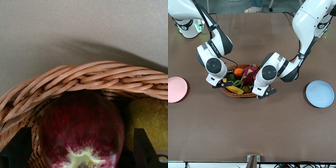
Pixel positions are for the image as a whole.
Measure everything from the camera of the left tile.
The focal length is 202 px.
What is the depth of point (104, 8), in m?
0.18
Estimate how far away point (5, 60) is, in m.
0.20
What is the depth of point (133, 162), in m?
0.19
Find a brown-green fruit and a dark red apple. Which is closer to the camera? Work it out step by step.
Brown-green fruit: at (158, 120), depth ~ 17.5 cm
Dark red apple: at (80, 134), depth ~ 13.5 cm
Compare the depths: 13.5 < 17.5
Closer: dark red apple
